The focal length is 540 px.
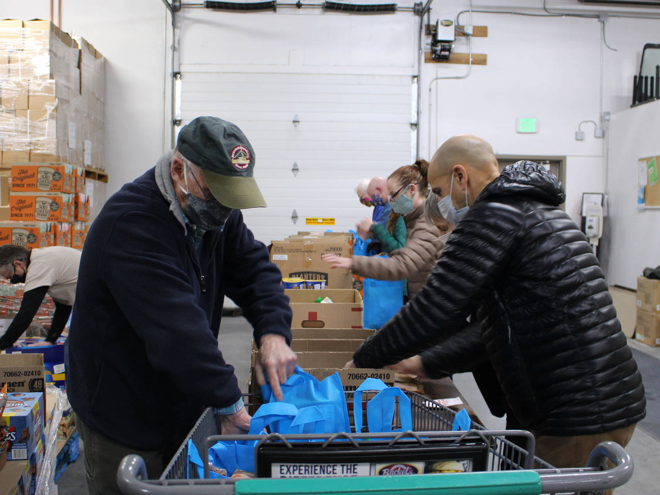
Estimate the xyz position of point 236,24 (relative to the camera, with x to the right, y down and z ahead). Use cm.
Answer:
(-124, -296, 718)

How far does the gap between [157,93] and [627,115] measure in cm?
607

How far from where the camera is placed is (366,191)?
500cm

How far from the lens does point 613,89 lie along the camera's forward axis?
24.0 feet

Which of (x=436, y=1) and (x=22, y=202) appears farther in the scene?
(x=436, y=1)

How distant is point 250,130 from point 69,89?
223cm

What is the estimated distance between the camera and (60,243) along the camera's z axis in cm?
478

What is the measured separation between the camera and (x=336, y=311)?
8.80ft

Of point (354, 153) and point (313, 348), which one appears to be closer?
point (313, 348)

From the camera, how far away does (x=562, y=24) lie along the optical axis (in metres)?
7.30

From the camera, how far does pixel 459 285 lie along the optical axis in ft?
4.33

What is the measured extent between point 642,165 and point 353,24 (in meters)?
4.04

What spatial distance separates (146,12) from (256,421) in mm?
7367

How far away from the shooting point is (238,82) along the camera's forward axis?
7.18 meters

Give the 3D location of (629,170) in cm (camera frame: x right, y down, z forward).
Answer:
(376, -96, 685)

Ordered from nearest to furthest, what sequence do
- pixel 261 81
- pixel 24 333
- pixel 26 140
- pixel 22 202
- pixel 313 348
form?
pixel 313 348 < pixel 24 333 < pixel 22 202 < pixel 26 140 < pixel 261 81

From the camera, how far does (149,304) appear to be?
3.56 feet

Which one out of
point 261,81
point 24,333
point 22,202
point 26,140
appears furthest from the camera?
point 261,81

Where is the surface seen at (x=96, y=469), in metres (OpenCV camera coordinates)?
(-0.54, 0.51, 1.25)

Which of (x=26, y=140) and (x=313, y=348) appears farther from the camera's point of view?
(x=26, y=140)

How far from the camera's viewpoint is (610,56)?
24.0 ft

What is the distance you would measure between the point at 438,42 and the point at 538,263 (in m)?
6.46

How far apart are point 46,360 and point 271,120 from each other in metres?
4.84
